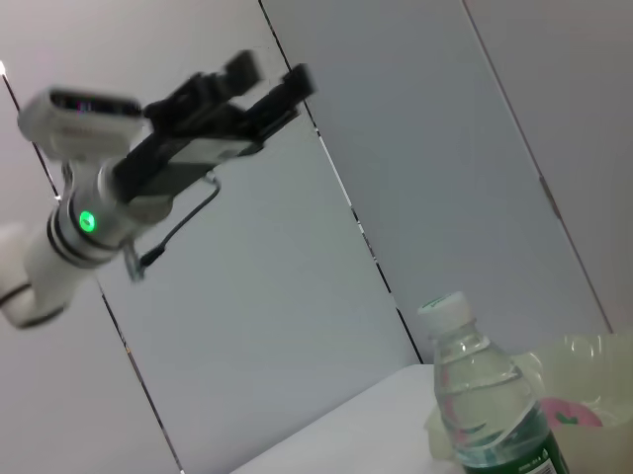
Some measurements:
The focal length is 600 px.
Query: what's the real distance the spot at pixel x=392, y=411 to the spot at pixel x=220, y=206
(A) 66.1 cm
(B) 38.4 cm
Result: B
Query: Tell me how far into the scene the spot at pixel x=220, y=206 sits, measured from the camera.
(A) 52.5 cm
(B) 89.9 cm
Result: B
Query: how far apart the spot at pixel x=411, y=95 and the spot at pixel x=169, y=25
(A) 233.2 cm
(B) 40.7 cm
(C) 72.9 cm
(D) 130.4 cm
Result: B
